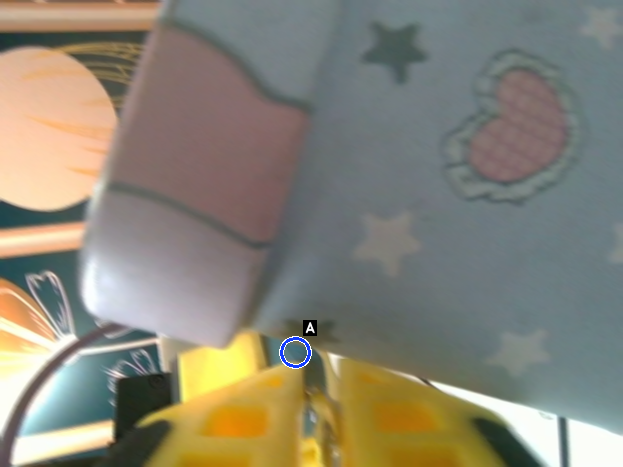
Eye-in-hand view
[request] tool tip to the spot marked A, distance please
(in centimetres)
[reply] 1.5
